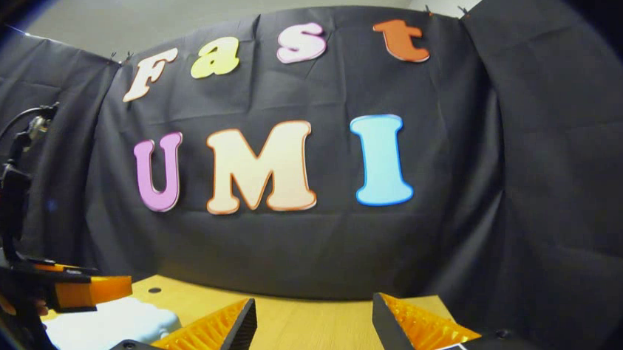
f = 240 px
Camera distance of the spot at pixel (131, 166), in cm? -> Roughly 81.0cm
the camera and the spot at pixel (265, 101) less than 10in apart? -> No
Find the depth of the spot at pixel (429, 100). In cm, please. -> Roughly 71.5cm
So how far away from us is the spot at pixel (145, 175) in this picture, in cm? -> Roughly 78.4cm
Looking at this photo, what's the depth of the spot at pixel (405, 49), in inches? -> Roughly 30.1in
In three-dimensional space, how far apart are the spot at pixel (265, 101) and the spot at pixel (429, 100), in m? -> Roughly 0.573m
